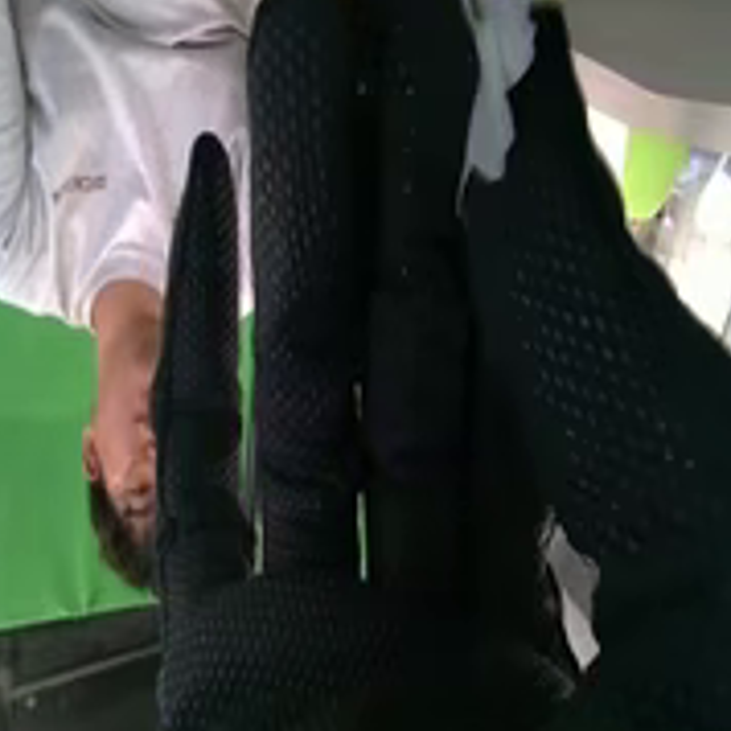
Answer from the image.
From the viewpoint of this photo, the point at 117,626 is 220.0 cm away.
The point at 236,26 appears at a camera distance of 62.8 cm.
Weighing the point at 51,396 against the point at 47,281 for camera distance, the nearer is the point at 47,281.
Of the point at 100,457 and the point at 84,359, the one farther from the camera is the point at 84,359.
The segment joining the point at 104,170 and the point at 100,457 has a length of 22.5 cm.
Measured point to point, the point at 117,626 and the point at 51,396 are 142.6 cm apart.
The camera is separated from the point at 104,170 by 60.1 cm.
